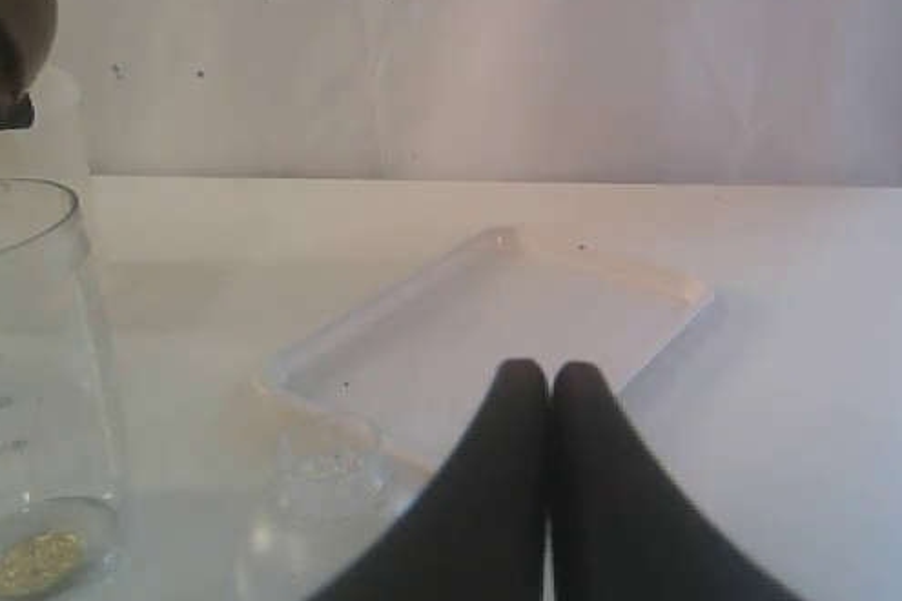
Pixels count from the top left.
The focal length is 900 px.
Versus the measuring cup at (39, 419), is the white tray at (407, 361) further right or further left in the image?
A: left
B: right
B
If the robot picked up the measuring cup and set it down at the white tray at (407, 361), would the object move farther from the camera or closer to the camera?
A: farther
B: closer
A
